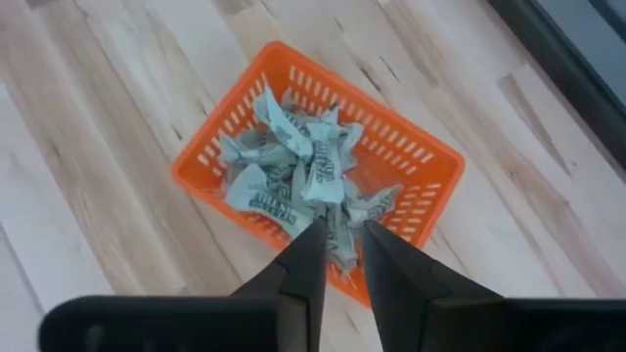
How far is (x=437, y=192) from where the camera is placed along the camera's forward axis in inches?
8.11

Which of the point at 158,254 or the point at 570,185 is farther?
the point at 570,185

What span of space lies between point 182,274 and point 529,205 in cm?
28.2

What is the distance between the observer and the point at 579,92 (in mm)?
277

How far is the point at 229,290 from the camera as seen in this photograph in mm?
231

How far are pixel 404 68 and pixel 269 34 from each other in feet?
0.400

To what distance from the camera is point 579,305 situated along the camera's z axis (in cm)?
3.6

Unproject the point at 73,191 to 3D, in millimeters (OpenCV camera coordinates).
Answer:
(-180, 9, 236)

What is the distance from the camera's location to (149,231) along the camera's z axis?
9.24 inches

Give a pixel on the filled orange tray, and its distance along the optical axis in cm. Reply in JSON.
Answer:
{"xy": [209, 148], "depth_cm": 20.7}

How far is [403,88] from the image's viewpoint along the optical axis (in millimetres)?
276

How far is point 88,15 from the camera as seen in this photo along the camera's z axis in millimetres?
265

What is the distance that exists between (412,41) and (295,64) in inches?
5.20

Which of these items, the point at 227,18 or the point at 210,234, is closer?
the point at 210,234

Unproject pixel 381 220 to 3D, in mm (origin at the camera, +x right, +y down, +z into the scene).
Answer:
(51, 32, 242)

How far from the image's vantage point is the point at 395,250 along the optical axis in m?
0.081

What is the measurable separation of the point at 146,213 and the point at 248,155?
0.097m

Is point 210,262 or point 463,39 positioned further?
point 463,39
